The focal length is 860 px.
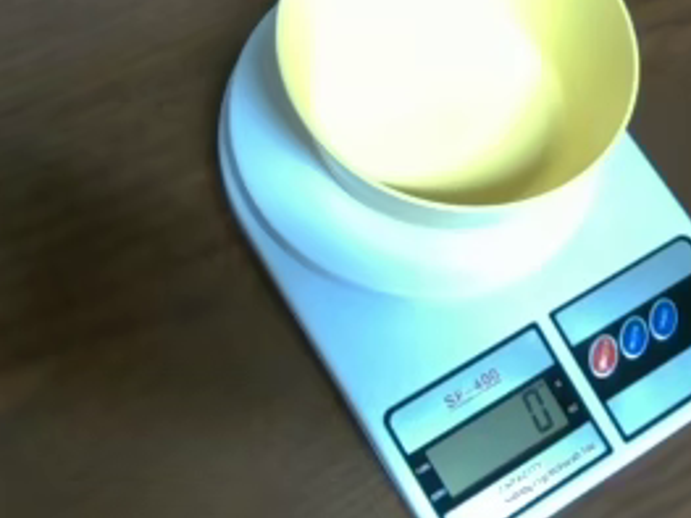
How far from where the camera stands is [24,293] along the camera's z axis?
1.085ft

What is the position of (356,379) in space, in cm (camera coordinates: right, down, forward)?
(0.4, 4.3, 29.9)

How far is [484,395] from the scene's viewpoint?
0.301 metres

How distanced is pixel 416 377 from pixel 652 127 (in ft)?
0.531

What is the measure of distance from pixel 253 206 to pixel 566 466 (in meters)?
0.146

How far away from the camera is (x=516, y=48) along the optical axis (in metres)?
0.327

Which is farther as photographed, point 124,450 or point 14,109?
point 14,109

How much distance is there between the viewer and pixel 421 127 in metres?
0.315

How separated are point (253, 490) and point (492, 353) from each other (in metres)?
0.099

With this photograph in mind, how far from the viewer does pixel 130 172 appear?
0.350 m

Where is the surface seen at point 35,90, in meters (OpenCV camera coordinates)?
(-0.123, -0.067, 0.361)

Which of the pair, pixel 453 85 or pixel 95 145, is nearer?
pixel 453 85

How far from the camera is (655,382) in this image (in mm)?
308

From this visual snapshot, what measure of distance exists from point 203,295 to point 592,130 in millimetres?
156

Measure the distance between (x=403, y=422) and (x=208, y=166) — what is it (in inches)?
5.20

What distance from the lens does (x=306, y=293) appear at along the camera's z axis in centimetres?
31.0

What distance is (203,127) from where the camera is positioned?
0.359 m

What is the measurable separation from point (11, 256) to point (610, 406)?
0.760ft

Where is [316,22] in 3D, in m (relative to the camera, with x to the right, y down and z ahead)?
(-0.009, -0.081, 0.305)

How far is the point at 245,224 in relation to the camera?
32.0 centimetres

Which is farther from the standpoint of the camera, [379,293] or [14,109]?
[14,109]
